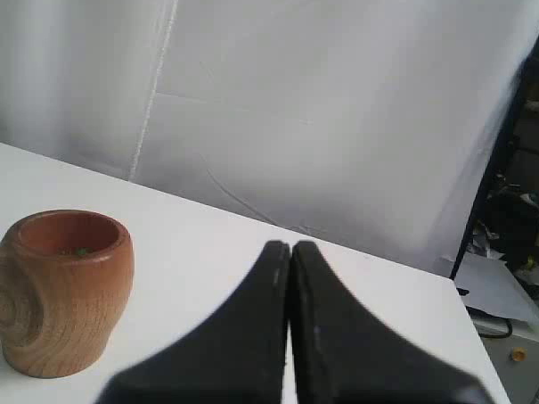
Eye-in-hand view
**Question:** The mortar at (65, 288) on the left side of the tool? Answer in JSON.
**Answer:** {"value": true}

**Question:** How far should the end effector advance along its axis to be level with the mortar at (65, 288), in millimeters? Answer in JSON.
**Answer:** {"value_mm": 165}

